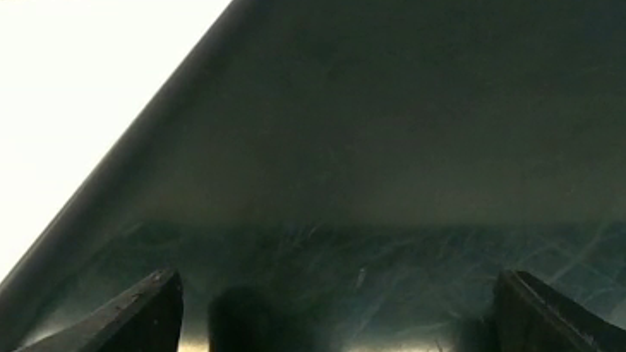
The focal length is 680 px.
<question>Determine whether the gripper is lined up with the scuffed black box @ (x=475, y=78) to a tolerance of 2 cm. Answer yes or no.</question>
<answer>No</answer>
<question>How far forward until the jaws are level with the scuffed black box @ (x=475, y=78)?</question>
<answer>5.2 cm</answer>
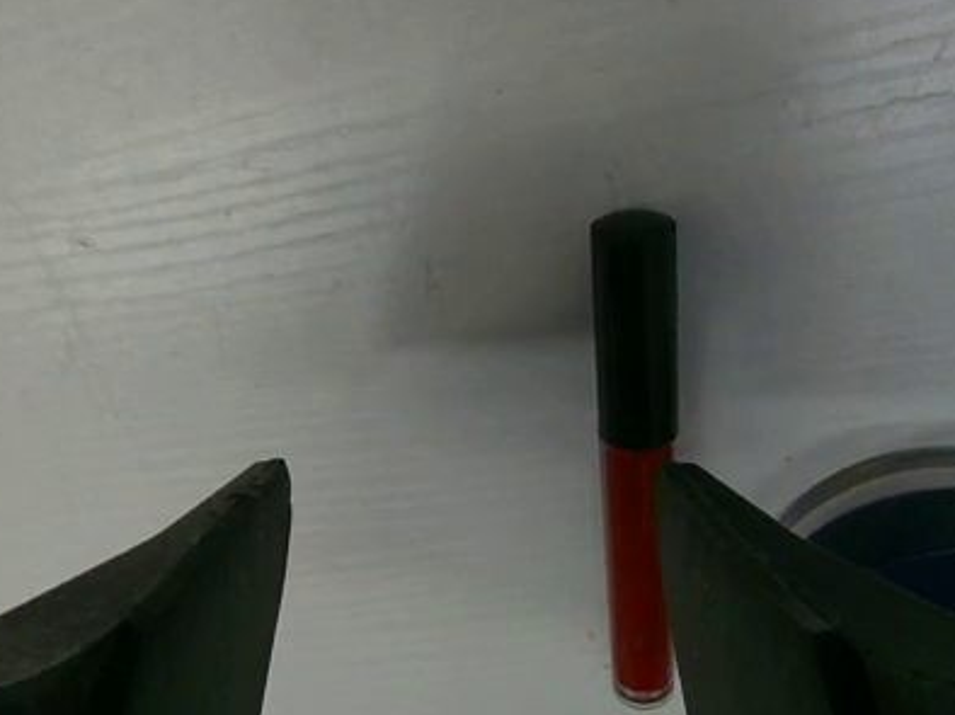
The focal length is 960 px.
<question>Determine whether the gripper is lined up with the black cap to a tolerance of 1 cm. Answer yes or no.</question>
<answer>No</answer>
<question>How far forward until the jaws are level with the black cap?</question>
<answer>1.9 cm</answer>
